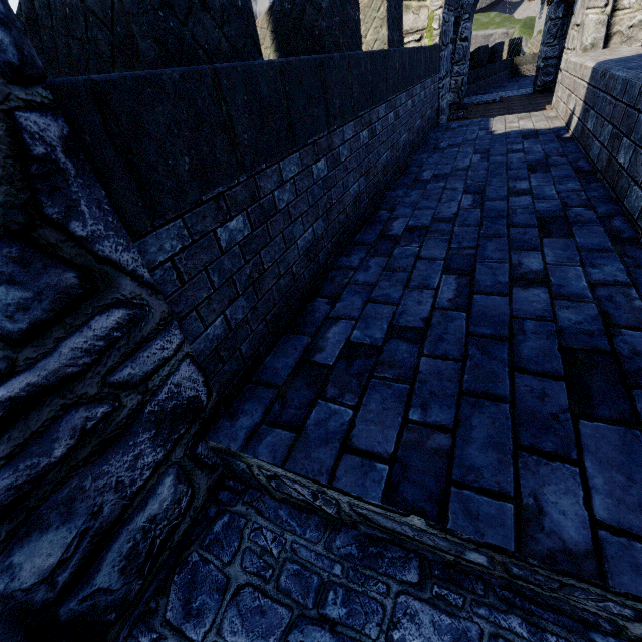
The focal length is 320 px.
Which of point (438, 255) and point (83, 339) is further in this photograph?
point (438, 255)

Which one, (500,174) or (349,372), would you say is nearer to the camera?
(349,372)

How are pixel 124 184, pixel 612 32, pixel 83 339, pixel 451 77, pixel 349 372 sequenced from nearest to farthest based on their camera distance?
pixel 83 339
pixel 124 184
pixel 349 372
pixel 612 32
pixel 451 77

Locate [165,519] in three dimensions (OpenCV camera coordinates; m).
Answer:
(-0.82, 1.04, 1.68)

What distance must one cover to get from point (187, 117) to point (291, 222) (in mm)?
1087

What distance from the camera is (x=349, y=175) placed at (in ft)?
11.5

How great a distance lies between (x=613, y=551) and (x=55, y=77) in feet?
13.7

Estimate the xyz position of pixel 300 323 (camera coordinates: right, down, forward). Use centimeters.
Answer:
(-17, 2, 262)

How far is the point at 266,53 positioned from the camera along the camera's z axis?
438cm

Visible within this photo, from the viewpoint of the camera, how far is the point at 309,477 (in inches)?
62.6

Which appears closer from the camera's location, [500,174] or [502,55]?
[500,174]

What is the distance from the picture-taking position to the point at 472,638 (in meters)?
1.39

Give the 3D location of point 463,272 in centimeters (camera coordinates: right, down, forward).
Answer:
(128, -43, 287)

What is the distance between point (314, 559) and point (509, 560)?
0.95m

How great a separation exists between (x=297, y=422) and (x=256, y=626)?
949 millimetres

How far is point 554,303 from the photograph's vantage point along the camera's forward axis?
7.64 feet

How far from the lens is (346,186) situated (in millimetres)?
3463

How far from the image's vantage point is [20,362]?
1047 millimetres

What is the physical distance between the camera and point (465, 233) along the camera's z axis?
3418mm

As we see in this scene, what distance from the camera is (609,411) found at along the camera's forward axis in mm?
1634

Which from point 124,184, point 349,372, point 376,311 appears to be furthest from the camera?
point 376,311

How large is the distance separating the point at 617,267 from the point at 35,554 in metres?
3.84

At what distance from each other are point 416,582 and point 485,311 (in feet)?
5.70
